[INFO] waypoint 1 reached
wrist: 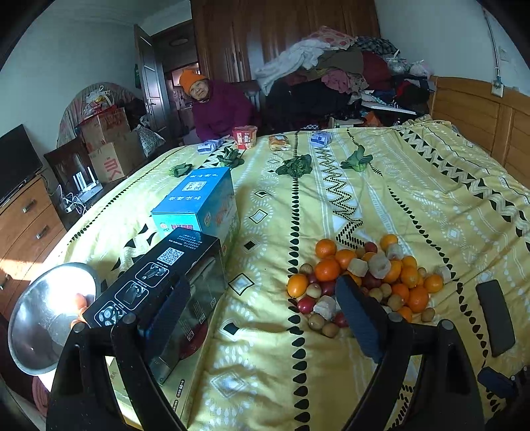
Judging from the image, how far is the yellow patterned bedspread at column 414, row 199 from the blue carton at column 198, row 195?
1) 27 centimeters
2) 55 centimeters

2)

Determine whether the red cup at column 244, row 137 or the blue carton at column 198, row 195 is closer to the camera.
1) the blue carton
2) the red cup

1)

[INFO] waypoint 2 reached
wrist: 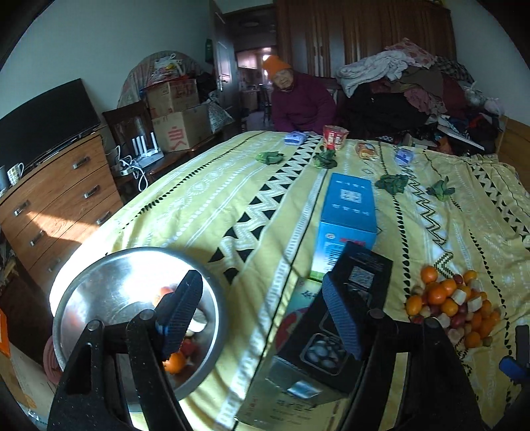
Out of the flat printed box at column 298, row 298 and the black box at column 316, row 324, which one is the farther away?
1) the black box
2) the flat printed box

2)

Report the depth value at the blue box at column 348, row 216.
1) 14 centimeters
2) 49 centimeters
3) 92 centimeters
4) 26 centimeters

4)

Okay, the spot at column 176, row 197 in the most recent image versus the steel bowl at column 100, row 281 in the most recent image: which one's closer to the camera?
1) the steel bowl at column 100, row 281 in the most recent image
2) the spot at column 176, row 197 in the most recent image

1)

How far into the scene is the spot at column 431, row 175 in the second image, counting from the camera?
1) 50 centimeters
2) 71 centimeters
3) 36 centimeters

2)

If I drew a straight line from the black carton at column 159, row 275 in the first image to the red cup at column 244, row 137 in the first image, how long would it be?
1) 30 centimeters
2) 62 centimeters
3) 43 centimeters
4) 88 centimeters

4)

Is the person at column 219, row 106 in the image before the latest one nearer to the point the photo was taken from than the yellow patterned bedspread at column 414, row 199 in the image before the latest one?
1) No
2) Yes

1)

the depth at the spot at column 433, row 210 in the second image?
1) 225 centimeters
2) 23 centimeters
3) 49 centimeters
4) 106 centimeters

3)

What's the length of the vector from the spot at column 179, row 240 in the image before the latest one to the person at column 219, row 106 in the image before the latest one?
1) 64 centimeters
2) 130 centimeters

2)

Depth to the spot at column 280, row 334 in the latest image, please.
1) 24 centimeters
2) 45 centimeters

1)

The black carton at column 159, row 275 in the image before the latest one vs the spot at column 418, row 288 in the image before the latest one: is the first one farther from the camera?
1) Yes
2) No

2)

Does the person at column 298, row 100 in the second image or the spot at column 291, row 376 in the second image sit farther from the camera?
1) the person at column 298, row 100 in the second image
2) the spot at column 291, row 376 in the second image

1)

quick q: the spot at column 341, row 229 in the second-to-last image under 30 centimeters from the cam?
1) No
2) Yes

1)

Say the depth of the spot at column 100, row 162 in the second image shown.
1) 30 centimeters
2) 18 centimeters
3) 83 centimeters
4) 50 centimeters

3)

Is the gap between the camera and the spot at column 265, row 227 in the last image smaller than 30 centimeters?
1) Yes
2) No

2)

